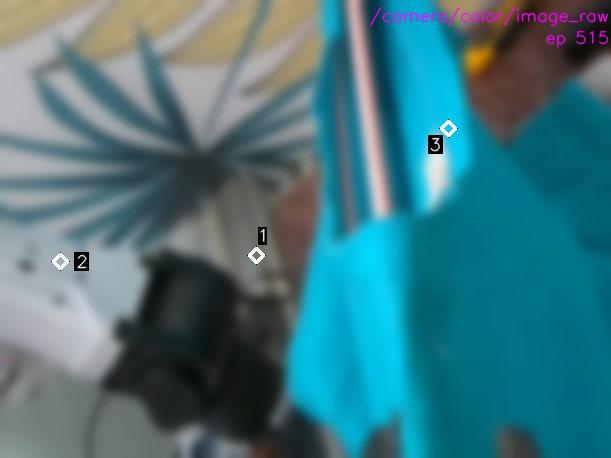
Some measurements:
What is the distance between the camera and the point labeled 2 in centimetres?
42.3

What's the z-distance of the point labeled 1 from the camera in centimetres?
66.8

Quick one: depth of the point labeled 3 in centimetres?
19.7

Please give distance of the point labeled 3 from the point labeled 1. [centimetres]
48.2

